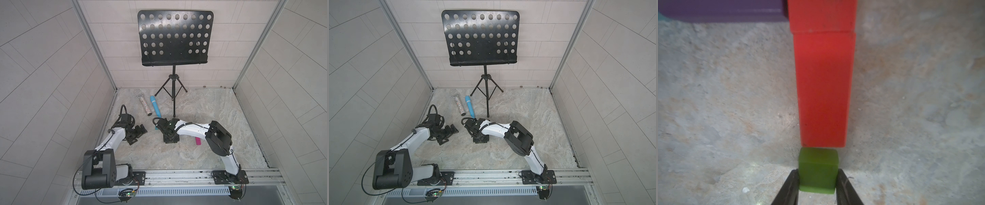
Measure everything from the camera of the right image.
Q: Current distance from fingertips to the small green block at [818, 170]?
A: 1.2 centimeters.
